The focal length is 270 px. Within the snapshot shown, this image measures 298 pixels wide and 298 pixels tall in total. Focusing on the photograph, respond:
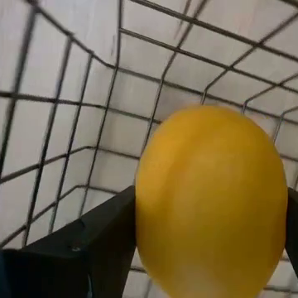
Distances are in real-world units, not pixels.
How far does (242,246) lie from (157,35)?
13.3cm

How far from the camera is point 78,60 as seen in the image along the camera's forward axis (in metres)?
0.163

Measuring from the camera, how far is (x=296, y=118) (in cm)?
18.7

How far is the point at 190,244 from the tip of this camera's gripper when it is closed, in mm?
29

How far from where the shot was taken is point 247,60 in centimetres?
17.5

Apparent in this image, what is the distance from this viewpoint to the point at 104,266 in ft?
0.241

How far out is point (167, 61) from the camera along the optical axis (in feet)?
0.555

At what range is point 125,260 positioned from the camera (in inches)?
3.52

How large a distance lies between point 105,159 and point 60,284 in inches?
4.89

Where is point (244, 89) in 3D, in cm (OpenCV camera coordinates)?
(6.6, -4.1, 17.8)

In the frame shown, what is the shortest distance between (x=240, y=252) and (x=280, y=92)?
0.140 m

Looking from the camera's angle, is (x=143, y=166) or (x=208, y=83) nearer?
(x=143, y=166)

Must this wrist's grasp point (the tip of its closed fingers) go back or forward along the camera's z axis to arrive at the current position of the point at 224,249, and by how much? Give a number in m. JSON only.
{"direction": "back", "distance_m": 0.027}

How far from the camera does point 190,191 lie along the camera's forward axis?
8.2 cm

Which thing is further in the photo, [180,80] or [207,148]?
[180,80]

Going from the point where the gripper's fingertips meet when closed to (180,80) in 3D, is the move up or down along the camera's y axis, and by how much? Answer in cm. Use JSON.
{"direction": "up", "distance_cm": 6.5}

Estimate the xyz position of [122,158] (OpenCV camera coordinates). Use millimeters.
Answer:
(-16, 6, 176)

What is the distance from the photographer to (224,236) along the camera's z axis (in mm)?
80

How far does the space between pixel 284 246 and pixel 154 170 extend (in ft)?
0.168

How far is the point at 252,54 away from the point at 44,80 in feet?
0.435

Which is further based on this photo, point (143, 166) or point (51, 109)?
point (51, 109)

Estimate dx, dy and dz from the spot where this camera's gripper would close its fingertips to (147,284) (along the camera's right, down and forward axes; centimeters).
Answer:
(-2.3, 7.7, 8.4)

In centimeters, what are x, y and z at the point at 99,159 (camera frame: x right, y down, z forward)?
(-3.1, 0.7, 17.4)

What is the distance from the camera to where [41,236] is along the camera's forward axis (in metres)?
0.179

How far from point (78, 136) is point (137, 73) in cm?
5.3
